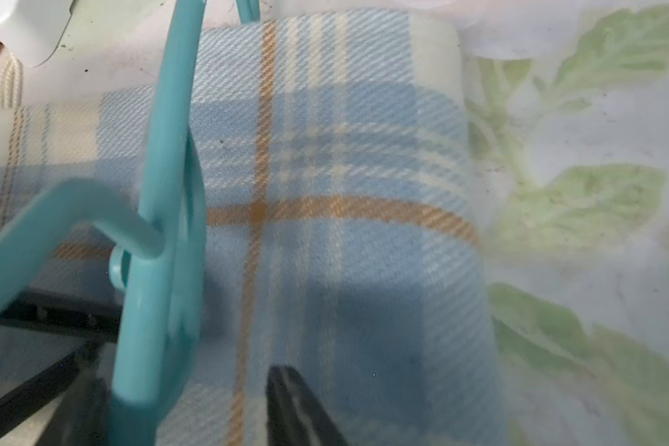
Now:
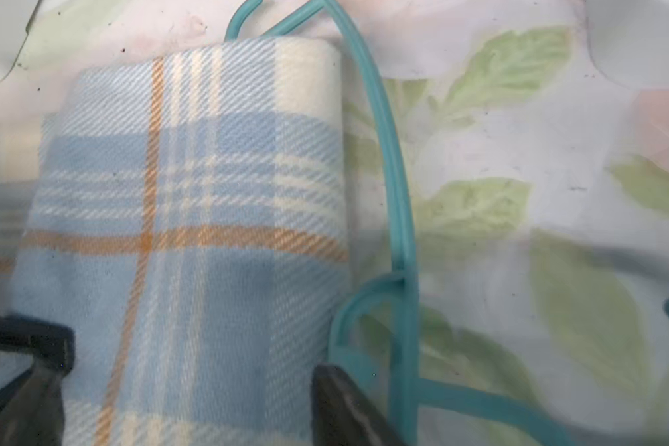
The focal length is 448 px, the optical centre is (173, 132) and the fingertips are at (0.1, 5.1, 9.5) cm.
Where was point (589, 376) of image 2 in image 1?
out of view
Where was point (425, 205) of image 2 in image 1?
[539, 192]
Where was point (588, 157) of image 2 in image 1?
out of view
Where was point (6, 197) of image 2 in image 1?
[65, 177]
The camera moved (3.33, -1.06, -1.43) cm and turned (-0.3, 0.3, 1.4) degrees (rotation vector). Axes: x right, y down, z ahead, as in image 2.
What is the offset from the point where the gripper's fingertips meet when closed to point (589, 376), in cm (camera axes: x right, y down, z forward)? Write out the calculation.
Same point in image 1: out of view, so can't triangulate
Depth: about 13.9 cm
Right of the camera: about 13.0 cm
Down from the camera: about 7.1 cm
From the fingertips = (right, down, depth) - fingertips = (13.0, 7.1, 13.9) - (0.1, 5.1, 9.5) = (12.9, 2.0, 4.4) cm
Between the fingers? no
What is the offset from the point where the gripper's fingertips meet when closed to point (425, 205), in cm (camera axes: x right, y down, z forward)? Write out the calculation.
Same point in image 1: (539, 192)
Lens distortion: small
Without the rotation = (539, 192) rotated by (0.3, -0.3, -1.4) degrees = (536, 180)
Disparity in x = 536 - 425 = 111 px
Pixels from centre = 536 - 173 = 363 px
Depth = (focal length * move right - pixels from centre * move ahead) / disparity = (448 * 3.33 - 363 * (-1.43)) / 111 = (1491.84 - (-519.09)) / 111 = 2010.93 / 111 = 18.1 cm
Right of the camera: about 10.1 cm
Down from the camera: about 2.7 cm
From the fingertips = (right, down, depth) - fingertips = (10.1, 2.7, 18.1) - (0.1, 5.1, 9.5) = (10.0, -2.4, 8.6) cm
Between the fingers? no
